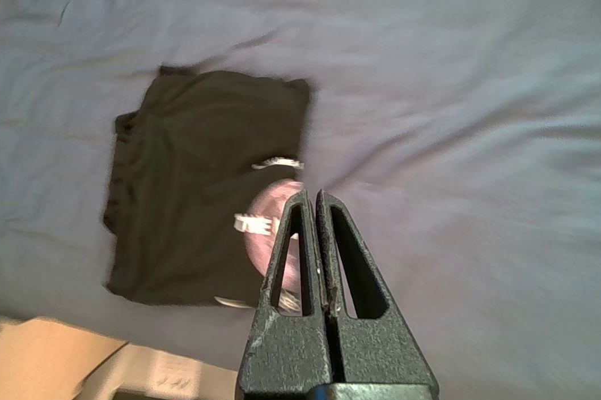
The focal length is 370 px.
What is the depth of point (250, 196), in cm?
44.2
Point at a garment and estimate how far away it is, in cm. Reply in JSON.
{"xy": [217, 120], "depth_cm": 46.7}
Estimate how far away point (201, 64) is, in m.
0.529
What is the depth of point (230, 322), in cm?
42.3
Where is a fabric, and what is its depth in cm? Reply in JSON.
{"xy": [474, 143], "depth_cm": 41.2}
